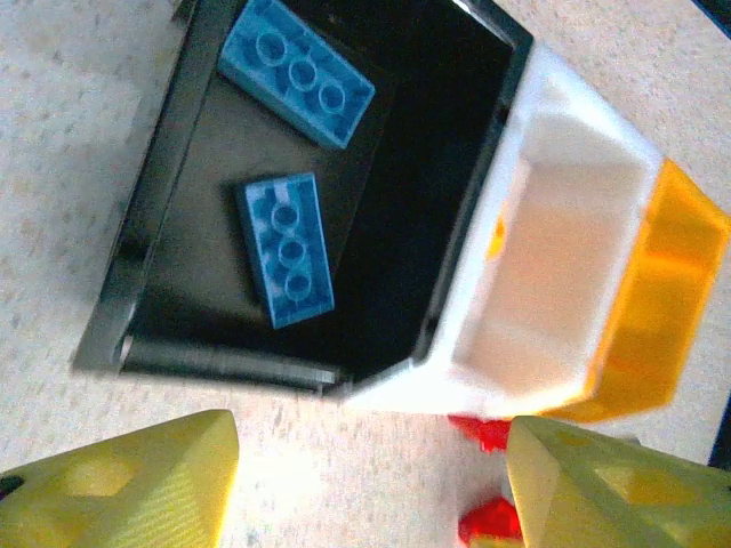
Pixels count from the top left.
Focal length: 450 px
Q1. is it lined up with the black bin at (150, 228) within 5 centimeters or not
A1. No

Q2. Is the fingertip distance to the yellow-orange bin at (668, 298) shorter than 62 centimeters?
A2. Yes

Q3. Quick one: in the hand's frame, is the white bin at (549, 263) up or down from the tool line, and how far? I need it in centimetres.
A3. Down 4.8 centimeters

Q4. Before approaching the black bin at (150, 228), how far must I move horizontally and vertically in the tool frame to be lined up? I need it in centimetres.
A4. Left 6.1 centimeters and up 2.8 centimeters

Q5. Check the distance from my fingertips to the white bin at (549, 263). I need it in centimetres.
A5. ~22.1 centimeters

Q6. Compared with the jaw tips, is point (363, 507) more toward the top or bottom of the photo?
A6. Bottom

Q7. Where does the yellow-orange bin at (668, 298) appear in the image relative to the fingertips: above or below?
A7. Above

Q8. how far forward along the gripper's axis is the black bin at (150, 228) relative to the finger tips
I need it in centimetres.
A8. ~4.6 centimeters

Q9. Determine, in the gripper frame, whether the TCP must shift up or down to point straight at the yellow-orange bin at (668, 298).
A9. Down

